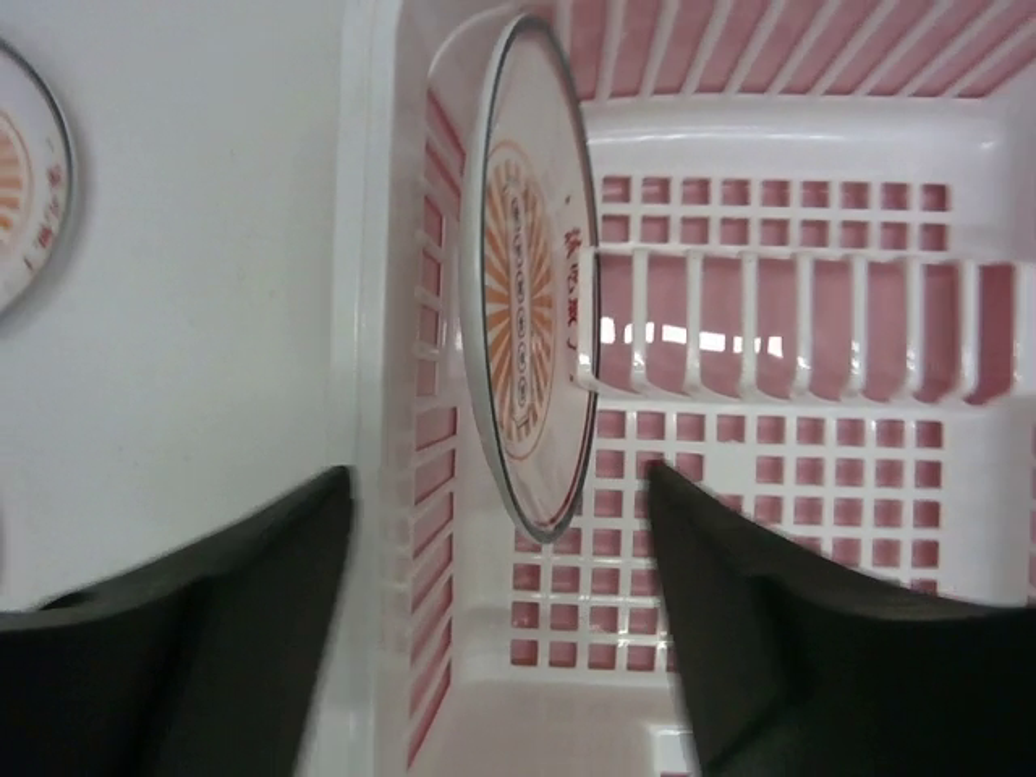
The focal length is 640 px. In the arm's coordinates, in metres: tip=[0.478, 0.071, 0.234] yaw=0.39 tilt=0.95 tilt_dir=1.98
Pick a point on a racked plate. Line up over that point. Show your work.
Racked plate: pixel (531, 356)
Where the gripper would land: (503, 471)
Error right in the picture ≈ 0.007 m
Error up in the picture ≈ 0.039 m
Picture right, in the arm's axes = (cos(yaw), sin(yaw)) = (cos(0.39), sin(0.39)) = (0.925, 0.380)
Picture up, in the arm's axes = (-sin(yaw), cos(yaw)) = (-0.380, 0.925)
Move = error right × picture right + error up × picture up = 0.007 × (0.925, 0.380) + 0.039 × (-0.380, 0.925) = (-0.008, 0.039) m
New position = tip + move = (0.478, 0.071) + (-0.008, 0.039) = (0.470, 0.110) m
Distance to move = √((-0.008)² + 0.039²) = 0.040 m
Lined up before moving (within 0.02 m)? 0.040 ≥ 0.02, so no
